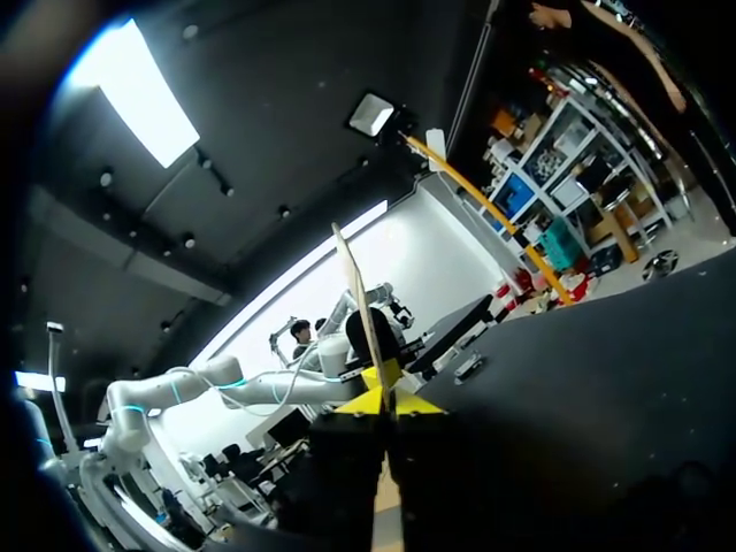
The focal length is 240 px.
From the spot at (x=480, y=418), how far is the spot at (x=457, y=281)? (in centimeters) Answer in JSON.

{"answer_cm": 329.3}

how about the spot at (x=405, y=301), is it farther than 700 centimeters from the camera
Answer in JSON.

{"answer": false}

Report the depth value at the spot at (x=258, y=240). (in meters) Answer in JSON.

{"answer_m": 3.240}

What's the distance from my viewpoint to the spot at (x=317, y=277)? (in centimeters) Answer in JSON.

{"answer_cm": 342.6}

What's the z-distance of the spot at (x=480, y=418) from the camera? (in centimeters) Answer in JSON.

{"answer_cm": 34.1}

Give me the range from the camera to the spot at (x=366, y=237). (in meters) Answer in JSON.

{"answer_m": 3.587}

